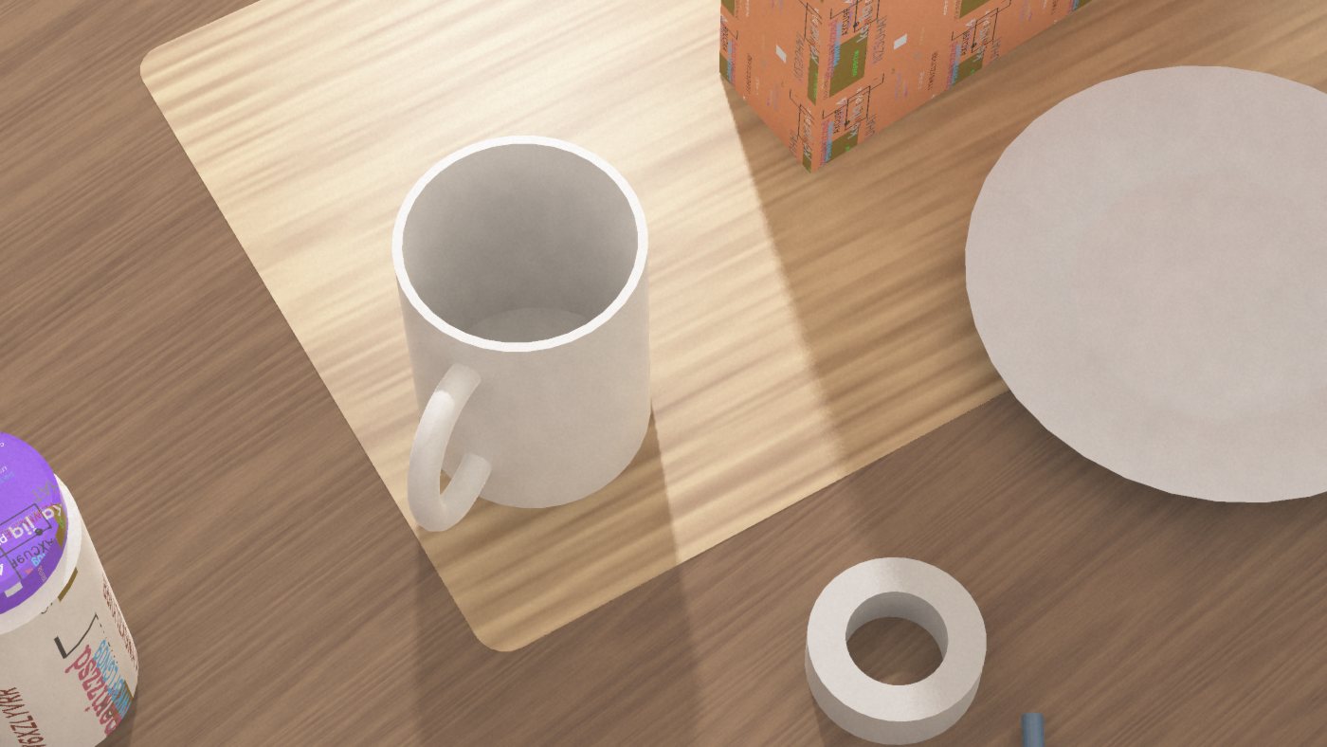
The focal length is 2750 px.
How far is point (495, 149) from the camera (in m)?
0.851
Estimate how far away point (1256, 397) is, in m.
0.917
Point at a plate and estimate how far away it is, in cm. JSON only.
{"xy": [1167, 279], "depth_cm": 94.0}
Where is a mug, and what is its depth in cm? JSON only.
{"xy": [522, 280], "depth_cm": 91.9}
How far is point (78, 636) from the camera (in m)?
0.802
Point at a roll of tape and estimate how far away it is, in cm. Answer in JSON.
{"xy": [917, 604], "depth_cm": 87.0}
